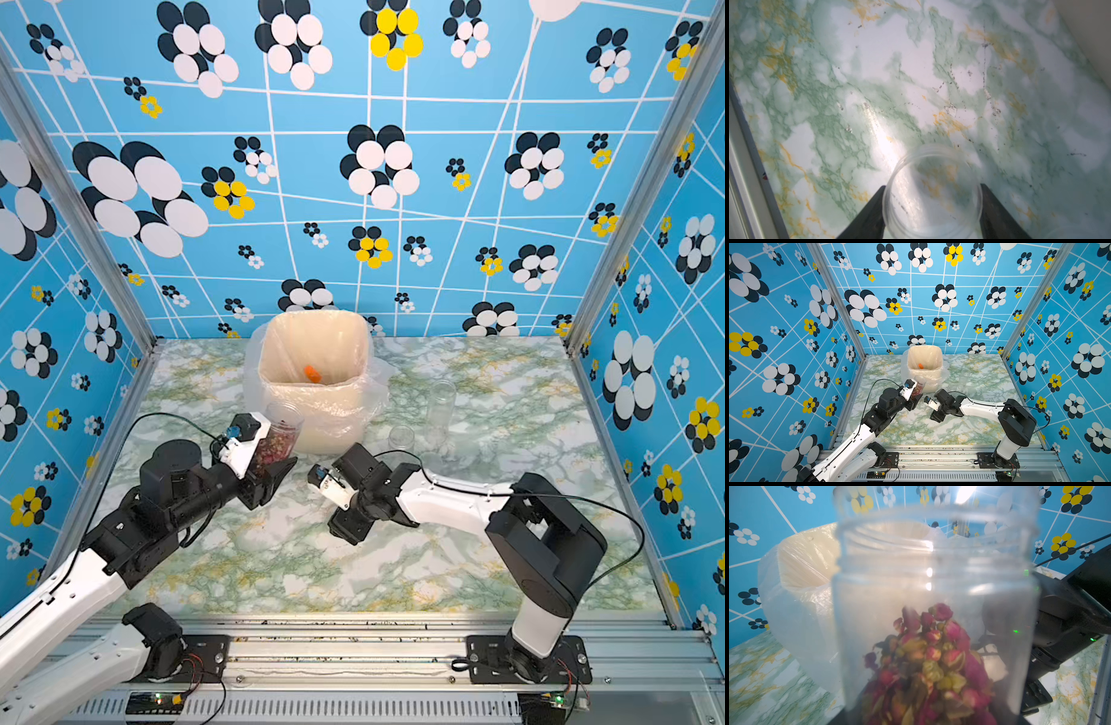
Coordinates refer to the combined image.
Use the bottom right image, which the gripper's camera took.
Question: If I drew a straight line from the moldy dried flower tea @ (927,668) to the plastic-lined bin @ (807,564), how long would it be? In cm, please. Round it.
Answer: 26 centimetres

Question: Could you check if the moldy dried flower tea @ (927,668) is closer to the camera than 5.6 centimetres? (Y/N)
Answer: N

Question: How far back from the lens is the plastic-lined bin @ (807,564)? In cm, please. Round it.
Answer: 23 centimetres

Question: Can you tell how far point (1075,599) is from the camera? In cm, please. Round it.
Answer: 13 centimetres

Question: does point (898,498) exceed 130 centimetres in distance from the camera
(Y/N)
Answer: N

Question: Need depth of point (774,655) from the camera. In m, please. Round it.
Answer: 0.36 metres

